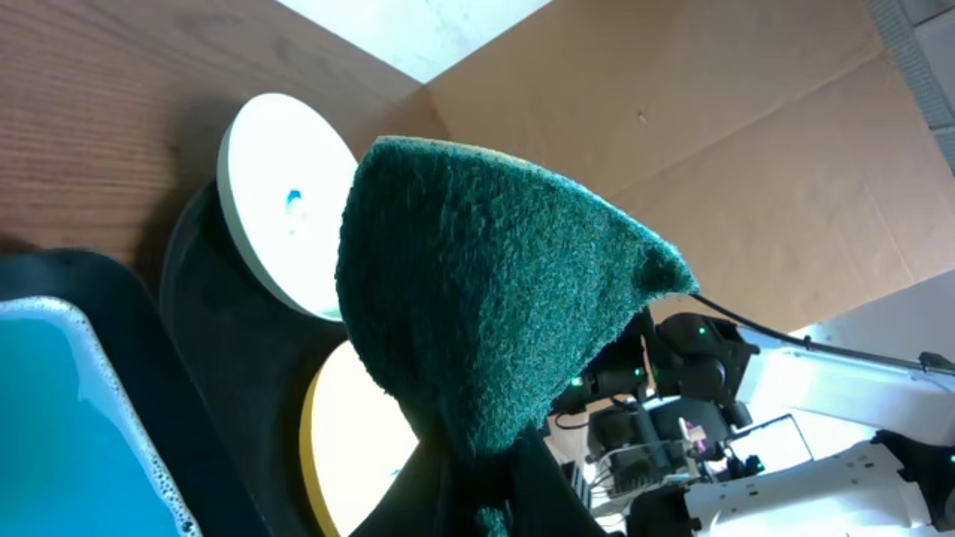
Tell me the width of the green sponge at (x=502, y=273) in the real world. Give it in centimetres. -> 5.0
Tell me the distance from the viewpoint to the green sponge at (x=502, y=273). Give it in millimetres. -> 81
